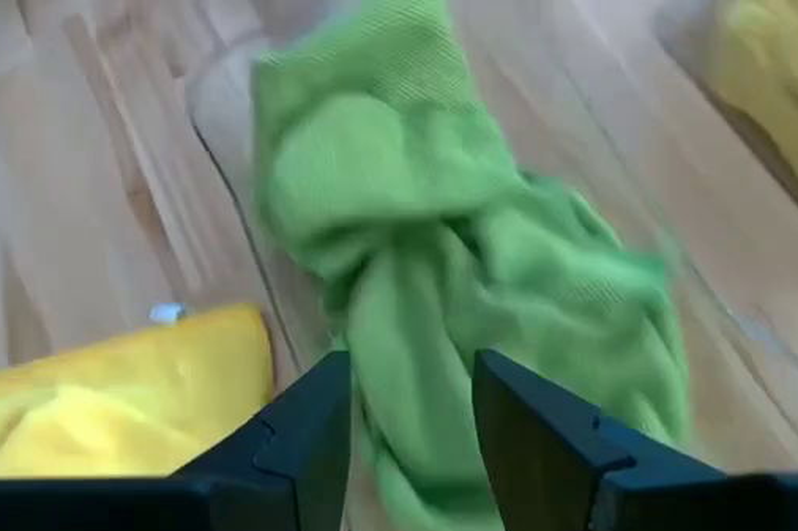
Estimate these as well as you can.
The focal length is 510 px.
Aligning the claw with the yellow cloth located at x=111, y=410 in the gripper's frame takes 147 millimeters to the left and 100 millimeters down.
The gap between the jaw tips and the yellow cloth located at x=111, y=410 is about 221 millimeters.
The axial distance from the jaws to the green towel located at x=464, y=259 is 121 millimeters.
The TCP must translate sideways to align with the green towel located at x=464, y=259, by 31 millimeters to the right.
